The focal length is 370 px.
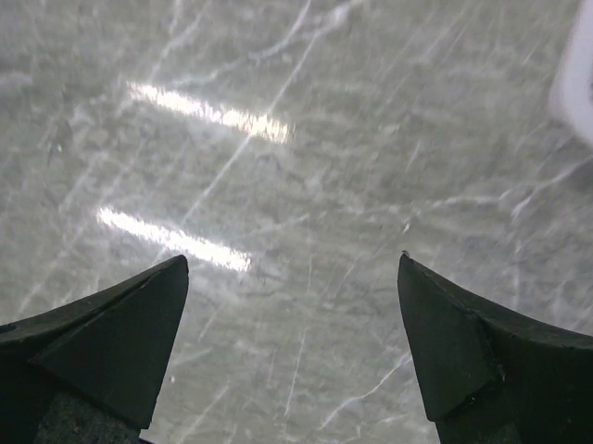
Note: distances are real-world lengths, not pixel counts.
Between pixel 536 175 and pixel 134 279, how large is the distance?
0.991 feet

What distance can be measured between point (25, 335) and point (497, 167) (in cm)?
31.4

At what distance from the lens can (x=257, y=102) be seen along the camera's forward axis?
1.033 feet

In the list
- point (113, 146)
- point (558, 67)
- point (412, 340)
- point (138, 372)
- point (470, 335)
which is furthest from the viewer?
point (113, 146)

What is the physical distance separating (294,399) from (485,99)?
309 millimetres

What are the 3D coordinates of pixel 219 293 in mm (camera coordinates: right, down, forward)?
(-78, 68, 336)

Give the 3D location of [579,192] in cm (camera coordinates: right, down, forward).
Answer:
(22.0, -2.2, 28.7)

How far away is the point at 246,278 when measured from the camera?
0.331 meters

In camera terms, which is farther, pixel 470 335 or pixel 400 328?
pixel 400 328

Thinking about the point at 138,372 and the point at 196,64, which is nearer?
the point at 138,372

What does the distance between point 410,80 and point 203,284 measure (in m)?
0.254

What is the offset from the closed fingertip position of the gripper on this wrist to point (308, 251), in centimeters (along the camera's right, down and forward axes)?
(0.9, 0.9, 17.1)

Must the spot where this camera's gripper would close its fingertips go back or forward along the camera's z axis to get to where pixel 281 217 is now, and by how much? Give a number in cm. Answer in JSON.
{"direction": "forward", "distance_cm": 17.2}

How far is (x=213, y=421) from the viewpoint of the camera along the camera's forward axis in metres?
0.348

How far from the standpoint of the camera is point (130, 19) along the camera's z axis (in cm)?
32.3

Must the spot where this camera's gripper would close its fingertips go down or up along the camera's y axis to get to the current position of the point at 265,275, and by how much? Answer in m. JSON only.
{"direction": "down", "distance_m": 0.031}

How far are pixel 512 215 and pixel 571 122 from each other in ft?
0.274

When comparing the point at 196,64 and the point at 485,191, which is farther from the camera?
the point at 196,64

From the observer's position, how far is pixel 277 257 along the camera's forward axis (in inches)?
12.79

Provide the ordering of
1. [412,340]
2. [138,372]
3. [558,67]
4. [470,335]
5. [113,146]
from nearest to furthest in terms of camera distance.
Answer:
[470,335]
[138,372]
[412,340]
[558,67]
[113,146]

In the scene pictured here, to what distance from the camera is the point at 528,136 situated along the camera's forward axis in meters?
0.288

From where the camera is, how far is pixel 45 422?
7.1 centimetres

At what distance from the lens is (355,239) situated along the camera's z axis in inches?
12.37

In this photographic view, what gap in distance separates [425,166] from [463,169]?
0.100 ft

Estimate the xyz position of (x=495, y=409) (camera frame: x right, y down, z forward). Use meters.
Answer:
(0.039, 0.039, 0.074)

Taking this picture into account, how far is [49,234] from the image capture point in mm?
354

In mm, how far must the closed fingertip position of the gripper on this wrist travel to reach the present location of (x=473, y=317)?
79
